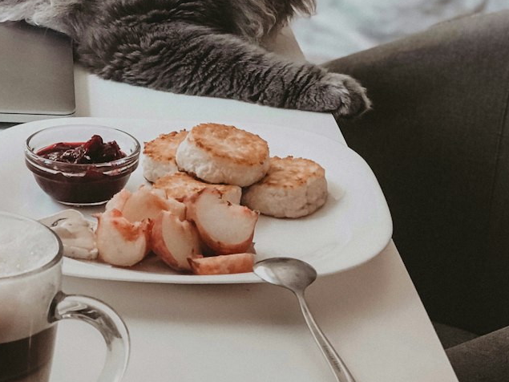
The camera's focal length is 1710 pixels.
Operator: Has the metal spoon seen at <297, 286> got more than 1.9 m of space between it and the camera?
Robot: No.
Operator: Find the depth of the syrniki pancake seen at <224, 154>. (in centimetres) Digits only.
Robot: 117.7
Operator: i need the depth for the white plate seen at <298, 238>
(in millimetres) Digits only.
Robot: 1160
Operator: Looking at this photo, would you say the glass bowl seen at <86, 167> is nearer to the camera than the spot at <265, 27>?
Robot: Yes.
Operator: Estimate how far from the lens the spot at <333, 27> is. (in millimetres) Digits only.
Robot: 2238
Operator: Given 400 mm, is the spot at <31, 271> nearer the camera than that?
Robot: No.
